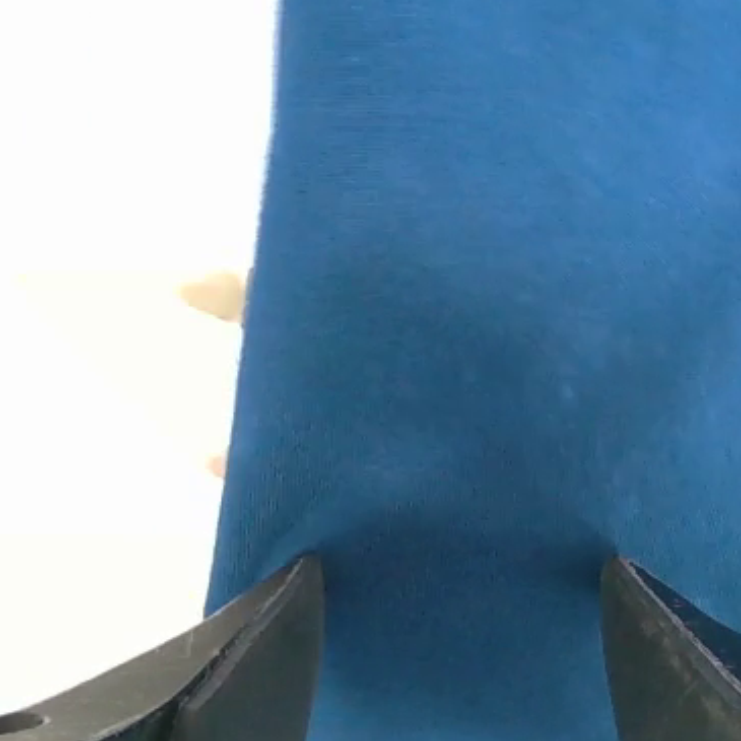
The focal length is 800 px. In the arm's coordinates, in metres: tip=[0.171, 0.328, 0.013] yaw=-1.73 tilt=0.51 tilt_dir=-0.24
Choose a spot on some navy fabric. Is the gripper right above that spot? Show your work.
Navy fabric: at (699, 281)
Spot straight below the gripper: (456, 563)
Offset right in the picture ≈ 0.042 m
Offset up in the picture ≈ 0.052 m
Picture right, in the arm's axes = (cos(yaw), sin(yaw)) = (cos(-1.73), sin(-1.73)) = (-0.159, -0.987)
Picture up, in the arm's axes = (-sin(yaw), cos(yaw)) = (0.987, -0.159)
Move = offset right × picture right + offset up × picture up = 0.042 × (-0.159, -0.987) + 0.052 × (0.987, -0.159) = (0.045, -0.050) m
Goal = tip + move = (0.171, 0.328) + (0.045, -0.050) = (0.216, 0.278) m
Distance to move = √(0.045² + (-0.050)²) = 0.067 m
Lined up (within 0.02 m)? 0.067 ≥ 0.02, so no
